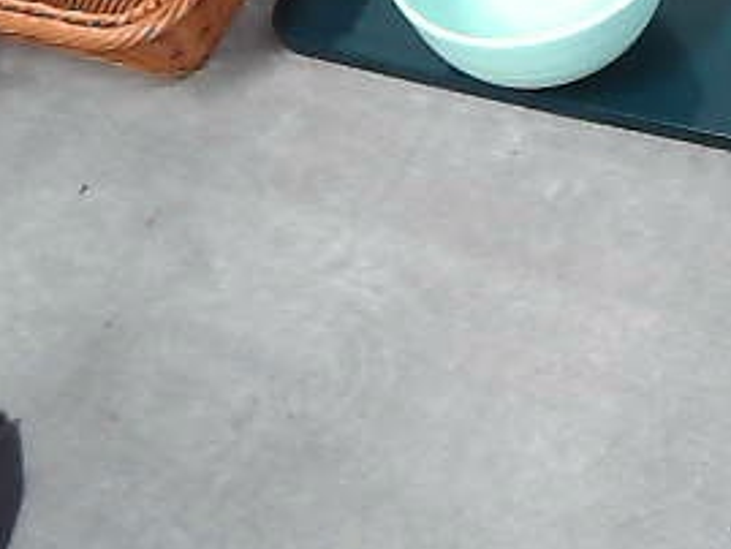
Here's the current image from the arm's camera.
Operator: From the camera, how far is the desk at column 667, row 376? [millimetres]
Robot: 434mm
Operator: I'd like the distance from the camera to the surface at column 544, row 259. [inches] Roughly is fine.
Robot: 19in
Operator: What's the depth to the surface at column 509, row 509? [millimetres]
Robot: 426mm
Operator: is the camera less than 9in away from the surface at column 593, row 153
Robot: No
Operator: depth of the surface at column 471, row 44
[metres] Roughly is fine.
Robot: 0.48m
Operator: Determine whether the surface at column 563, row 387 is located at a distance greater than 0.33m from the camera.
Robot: Yes
